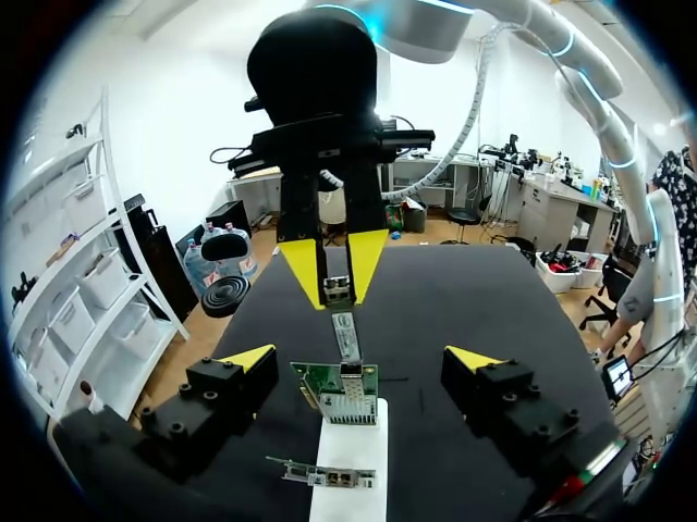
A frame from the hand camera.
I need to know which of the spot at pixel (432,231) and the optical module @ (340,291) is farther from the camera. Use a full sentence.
When the spot at pixel (432,231) and the optical module @ (340,291) are compared by camera distance, the farther is the spot at pixel (432,231).

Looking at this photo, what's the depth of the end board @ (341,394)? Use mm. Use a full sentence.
In this image, the depth of the end board @ (341,394) is roughly 174 mm.

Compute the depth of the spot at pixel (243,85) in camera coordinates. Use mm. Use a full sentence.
By my estimate, the spot at pixel (243,85) is 2098 mm from the camera.

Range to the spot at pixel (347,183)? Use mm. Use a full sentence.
The spot at pixel (347,183) has a depth from the camera of 128 mm.

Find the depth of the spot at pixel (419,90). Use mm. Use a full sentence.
Looking through the camera, the spot at pixel (419,90) is about 2045 mm away.

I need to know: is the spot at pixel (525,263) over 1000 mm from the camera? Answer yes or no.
No

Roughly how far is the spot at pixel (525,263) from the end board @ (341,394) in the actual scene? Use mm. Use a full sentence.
A straight line from the spot at pixel (525,263) to the end board @ (341,394) would be 554 mm long.

